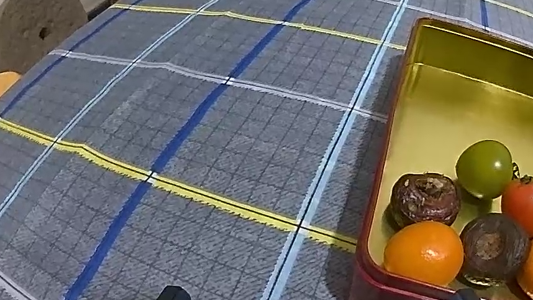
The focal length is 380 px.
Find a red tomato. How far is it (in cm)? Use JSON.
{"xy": [525, 196], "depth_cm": 18.8}
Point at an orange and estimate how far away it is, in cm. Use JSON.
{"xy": [425, 250], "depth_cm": 17.2}
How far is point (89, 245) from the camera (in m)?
0.197
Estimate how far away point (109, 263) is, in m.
0.191
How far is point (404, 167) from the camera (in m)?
0.244
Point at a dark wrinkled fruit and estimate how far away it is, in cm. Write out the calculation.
Location: (421, 196)
Endpoints: (390, 201), (459, 197)
Size in pixels = √((459 - 390)² + (201 - 197)²) = 69 px
Physical size ≈ 3.9 cm
Distance from the camera = focal length × physical size / size in pixels = 380 × 3.9 / 69 = 21.5 cm
